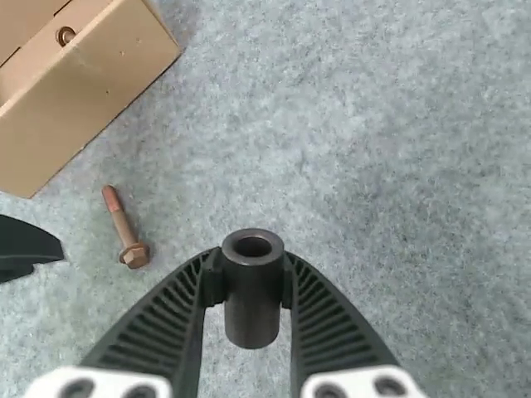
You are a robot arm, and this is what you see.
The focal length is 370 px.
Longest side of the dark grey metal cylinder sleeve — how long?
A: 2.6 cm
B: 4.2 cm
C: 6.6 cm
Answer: B
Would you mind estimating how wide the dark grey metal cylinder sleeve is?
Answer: 1.8 cm
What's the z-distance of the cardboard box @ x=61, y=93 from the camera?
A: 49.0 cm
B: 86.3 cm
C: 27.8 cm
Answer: C
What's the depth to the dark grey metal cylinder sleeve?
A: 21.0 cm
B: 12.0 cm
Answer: B
